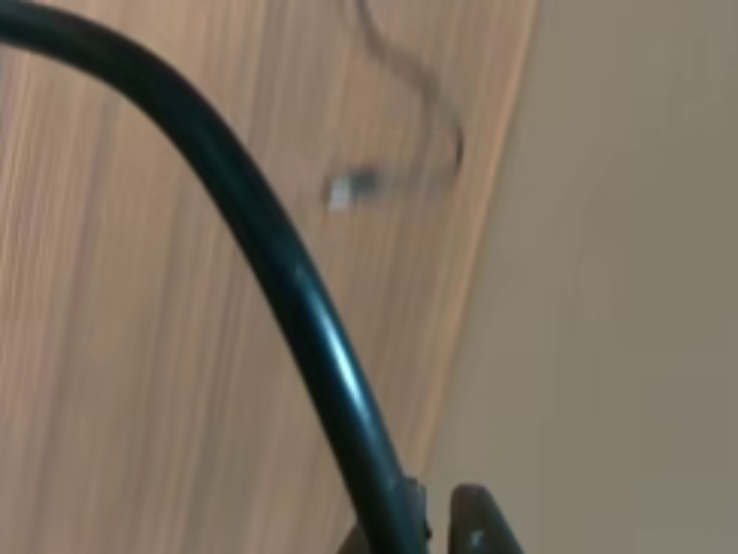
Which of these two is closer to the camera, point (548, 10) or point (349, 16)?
point (349, 16)

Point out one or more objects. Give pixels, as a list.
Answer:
- black cable (80, 28)

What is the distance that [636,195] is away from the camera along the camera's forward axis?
2.109ft

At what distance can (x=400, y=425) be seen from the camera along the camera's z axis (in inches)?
28.45

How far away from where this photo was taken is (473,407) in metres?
0.74

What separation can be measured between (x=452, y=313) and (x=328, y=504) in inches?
6.30

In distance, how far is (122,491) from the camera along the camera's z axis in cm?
54.9

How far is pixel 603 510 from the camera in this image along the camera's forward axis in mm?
671

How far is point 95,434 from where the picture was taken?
522 mm

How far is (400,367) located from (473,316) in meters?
0.07

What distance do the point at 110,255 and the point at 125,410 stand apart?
8.8cm

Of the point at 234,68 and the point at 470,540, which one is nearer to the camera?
the point at 470,540

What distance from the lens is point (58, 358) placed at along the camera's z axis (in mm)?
489

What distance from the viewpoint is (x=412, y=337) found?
2.298ft

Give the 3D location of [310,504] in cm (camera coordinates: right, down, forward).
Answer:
(-3.8, 14.9, 67.2)

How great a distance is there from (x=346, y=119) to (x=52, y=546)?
0.28 m

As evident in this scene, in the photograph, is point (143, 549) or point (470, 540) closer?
point (470, 540)

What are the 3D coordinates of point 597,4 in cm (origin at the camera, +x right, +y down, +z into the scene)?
(15.8, -18.8, 65.7)
